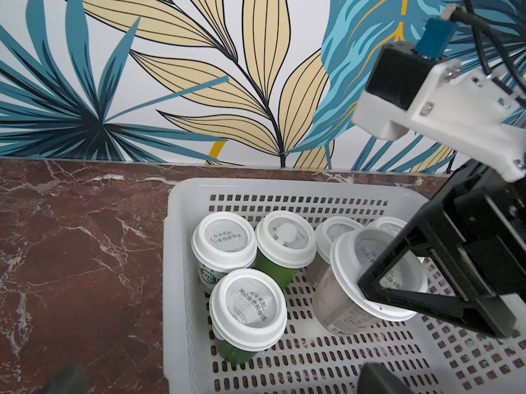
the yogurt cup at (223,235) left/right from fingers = Right 3 mm
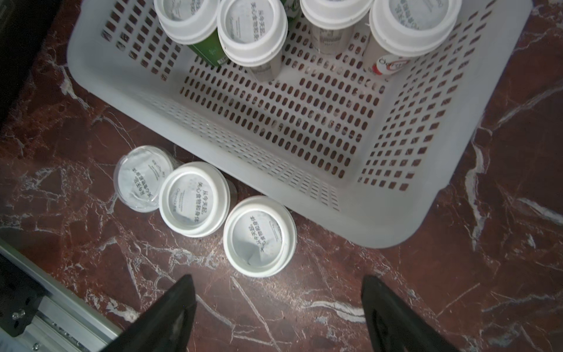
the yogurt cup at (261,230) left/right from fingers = Left 17 mm
